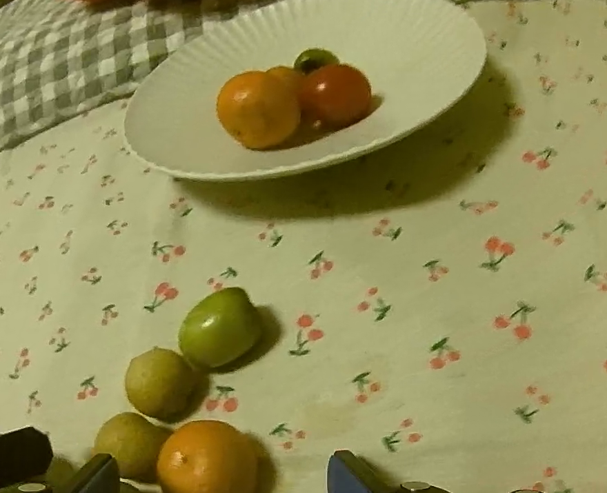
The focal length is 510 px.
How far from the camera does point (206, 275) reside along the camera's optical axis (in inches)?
9.55

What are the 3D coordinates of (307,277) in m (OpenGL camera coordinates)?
(0.002, -0.013, -0.220)

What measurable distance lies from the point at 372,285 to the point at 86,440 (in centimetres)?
13.6

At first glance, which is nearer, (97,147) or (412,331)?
(412,331)

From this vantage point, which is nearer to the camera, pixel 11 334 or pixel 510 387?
pixel 510 387

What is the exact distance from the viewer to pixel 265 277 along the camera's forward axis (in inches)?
9.03

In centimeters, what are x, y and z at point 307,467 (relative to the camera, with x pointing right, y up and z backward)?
(0.3, -7.4, -16.3)

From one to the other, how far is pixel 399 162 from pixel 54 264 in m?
0.202

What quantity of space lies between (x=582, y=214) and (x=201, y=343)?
0.572 feet

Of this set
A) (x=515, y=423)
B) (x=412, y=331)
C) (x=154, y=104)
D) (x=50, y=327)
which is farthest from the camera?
(x=154, y=104)

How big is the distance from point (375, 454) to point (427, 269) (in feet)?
0.263

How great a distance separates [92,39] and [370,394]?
38.6 centimetres

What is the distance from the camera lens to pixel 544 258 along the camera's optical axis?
19.7cm

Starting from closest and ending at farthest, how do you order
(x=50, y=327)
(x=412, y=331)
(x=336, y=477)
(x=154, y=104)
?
1. (x=336, y=477)
2. (x=412, y=331)
3. (x=50, y=327)
4. (x=154, y=104)

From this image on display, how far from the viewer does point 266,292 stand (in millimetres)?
224

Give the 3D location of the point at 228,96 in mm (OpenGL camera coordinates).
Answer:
(-36, 78, -255)

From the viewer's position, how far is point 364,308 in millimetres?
202

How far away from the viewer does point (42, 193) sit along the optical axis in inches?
13.54

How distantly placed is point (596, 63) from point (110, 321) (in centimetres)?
33.1

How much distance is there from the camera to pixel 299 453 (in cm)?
16.8

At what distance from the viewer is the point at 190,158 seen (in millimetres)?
259

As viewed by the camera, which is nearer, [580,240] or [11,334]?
[580,240]

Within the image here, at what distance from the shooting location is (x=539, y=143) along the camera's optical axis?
24.5 centimetres
